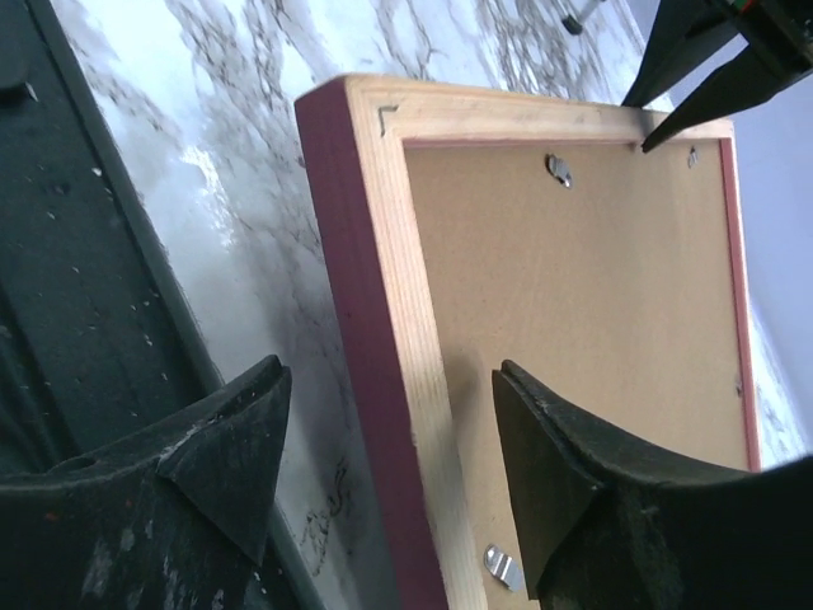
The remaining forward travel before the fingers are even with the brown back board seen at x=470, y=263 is 3 cm.
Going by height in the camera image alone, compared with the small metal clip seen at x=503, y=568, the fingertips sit higher.
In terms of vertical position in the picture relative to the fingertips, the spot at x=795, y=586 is further down.
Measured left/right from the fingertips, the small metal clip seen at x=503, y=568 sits 4 cm to the right.
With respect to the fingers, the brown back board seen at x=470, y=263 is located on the right.
